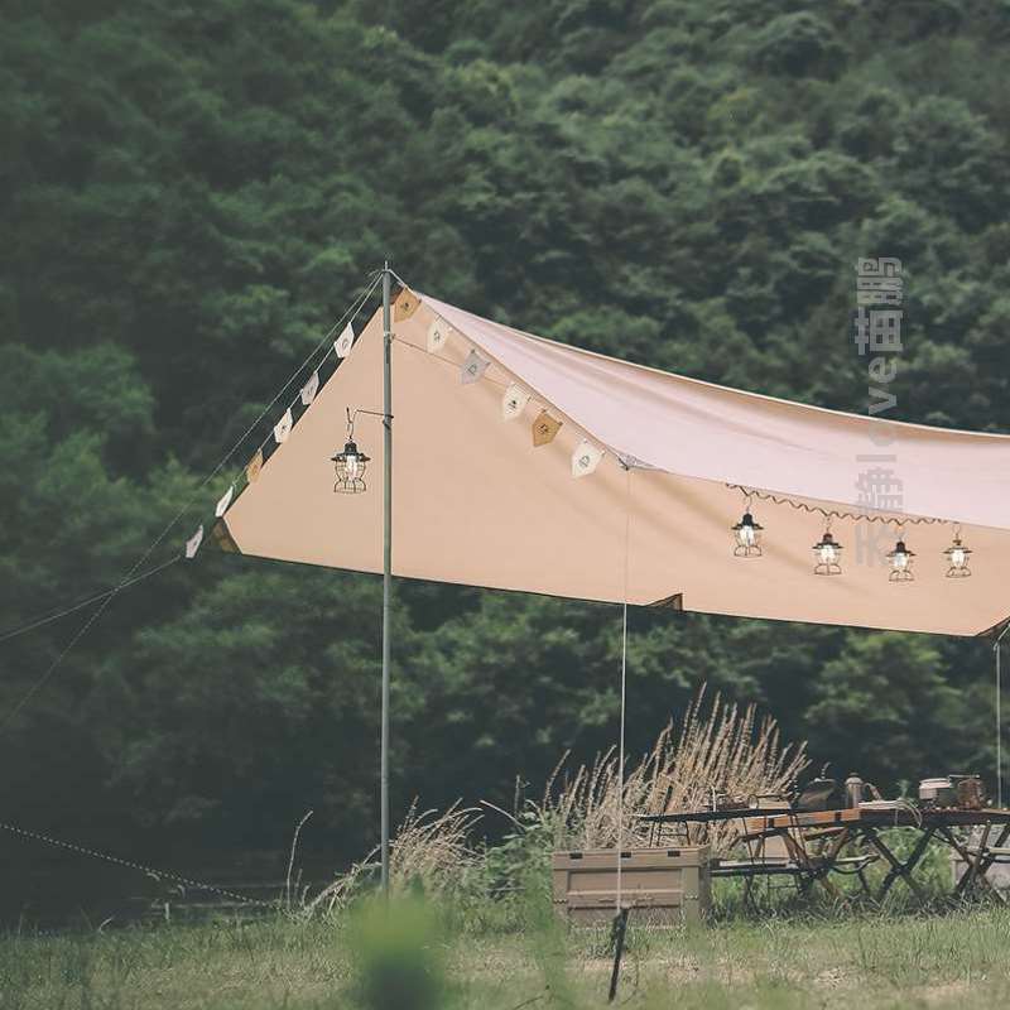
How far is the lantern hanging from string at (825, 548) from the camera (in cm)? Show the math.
Opposite edges: (827, 521), (827, 575)
True size ≈ 20.5 cm
Size in pixels = 575 − 521 = 54 px
Focal length ≈ 3320 px
Distance = focal length × true size ÷ size in pixels = 3320 × 20.5 ÷ 54 = 1260.4 cm
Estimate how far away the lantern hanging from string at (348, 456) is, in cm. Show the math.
Opposite edges: (351, 409), (339, 493)
True size ≈ 30.7 cm
Size in pixels = √((351 − 339)² + (493 − 409)²) = 85 px
Distance = focal length × true size ÷ size in pixels = 3320 × 30.7 ÷ 85 = 1199.1 cm
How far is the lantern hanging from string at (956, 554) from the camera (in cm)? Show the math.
Opposite edges: (958, 530), (958, 578)
True size ≈ 18.2 cm
Size in pixels = 578 − 530 = 48 px
Distance = focal length × true size ÷ size in pixels = 3320 × 18.2 ÷ 48 = 1258.8 cm
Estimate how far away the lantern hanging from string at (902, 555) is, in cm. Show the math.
Opposite edges: (901, 535), (899, 581)
True size ≈ 17.7 cm
Size in pixels = √((901 − 899)² + (581 − 535)²) = 46 px
Distance = focal length × true size ÷ size in pixels = 3320 × 17.7 ÷ 46 = 1277.5 cm
